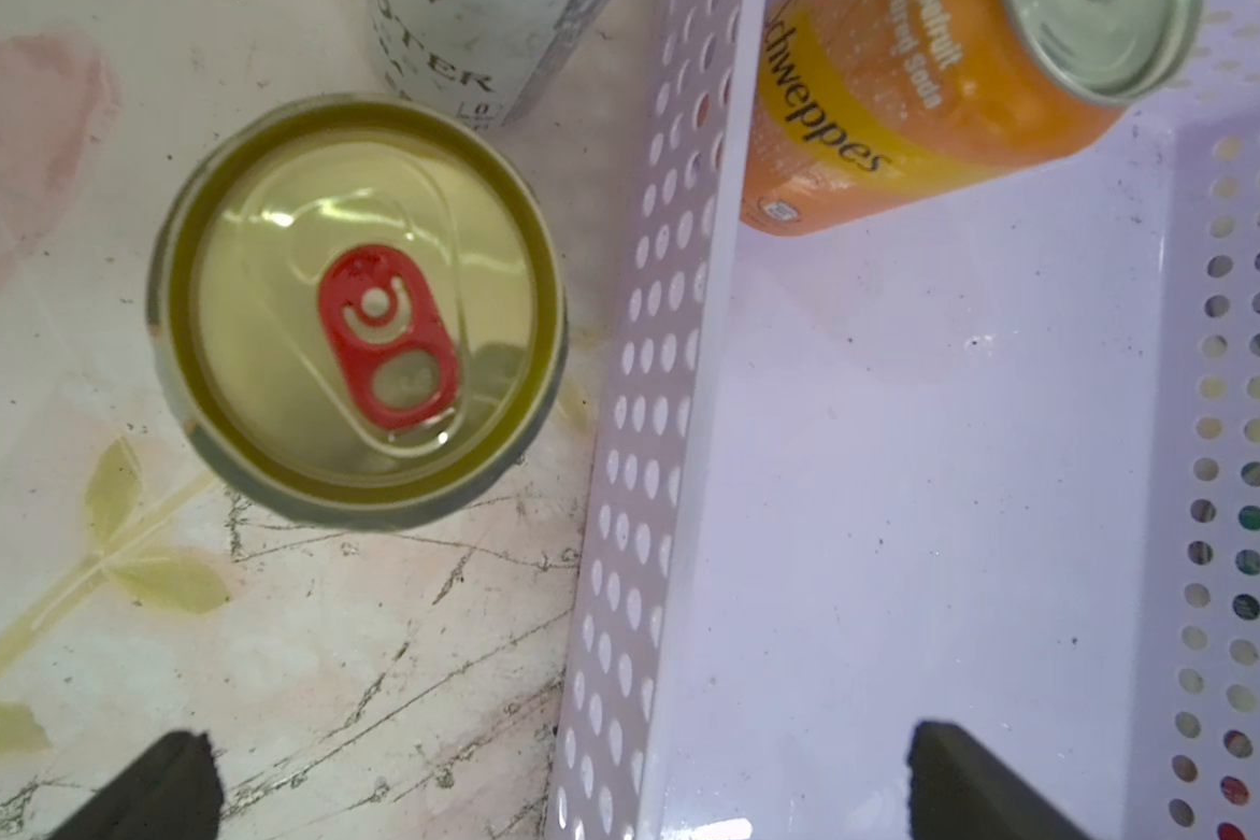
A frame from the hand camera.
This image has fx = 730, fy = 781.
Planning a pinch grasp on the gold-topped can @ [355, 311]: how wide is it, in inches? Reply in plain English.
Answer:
I'd estimate 2.2 in.
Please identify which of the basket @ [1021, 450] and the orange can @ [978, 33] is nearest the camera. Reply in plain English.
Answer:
The orange can is the nearer one.
